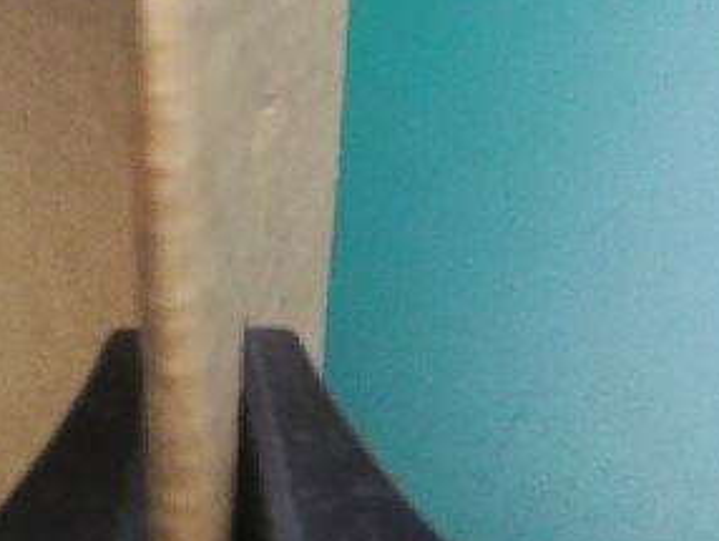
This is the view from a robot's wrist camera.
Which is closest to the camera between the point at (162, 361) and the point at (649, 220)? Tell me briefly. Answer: The point at (162, 361), I think.
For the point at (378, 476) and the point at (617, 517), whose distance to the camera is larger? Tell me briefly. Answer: The point at (617, 517) is further away.
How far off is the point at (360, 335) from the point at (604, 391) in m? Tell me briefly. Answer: 0.089 metres
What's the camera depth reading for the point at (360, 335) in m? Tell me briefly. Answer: The camera is 0.491 metres from the point at (360, 335).
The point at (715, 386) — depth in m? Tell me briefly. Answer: Depth: 0.460 metres.
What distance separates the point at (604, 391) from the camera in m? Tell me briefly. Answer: Around 0.466 metres.
